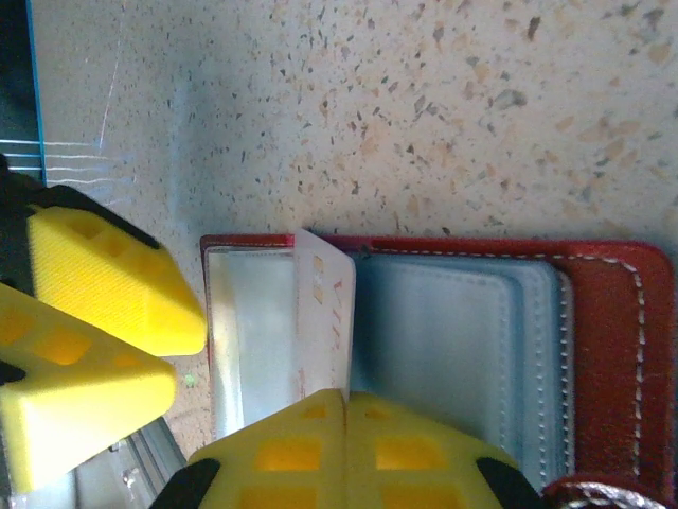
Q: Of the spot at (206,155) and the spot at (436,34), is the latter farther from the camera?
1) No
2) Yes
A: 1)
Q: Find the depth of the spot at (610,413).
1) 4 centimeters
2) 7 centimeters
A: 2)
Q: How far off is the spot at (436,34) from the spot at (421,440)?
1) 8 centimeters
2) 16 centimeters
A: 1)
